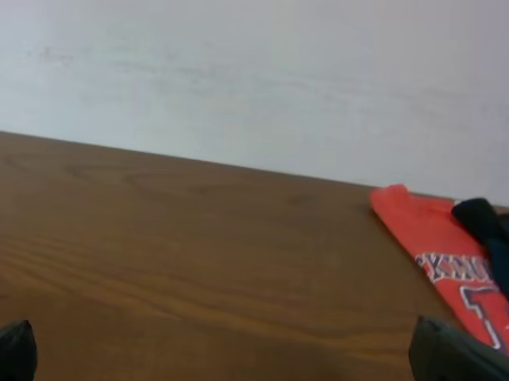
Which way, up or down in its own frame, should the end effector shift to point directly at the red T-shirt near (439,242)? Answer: The gripper should go down.
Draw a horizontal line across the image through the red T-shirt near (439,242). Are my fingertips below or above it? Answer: The fingertips appear below the red T-shirt near (439,242) in the image.
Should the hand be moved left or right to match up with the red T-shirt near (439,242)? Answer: Right!
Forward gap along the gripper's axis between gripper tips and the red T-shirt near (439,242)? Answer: 0.330 m from the fingertips.
